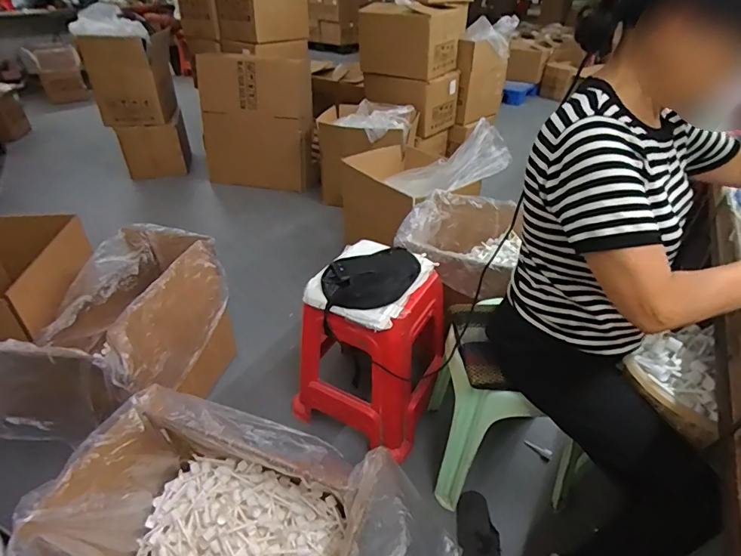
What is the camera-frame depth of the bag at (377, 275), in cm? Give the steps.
Edge pixels: (322, 291), (421, 269)
Real size parallel to the image plane ≈ 25.2 cm
Size in the image = sqrt((421 - 322)^2 + (291 - 269)^2) = 101 px
Focal length ≈ 440 px
Depth = focal length * real size / size in the image = 440 * 25.2 / 101 = 109.8 cm
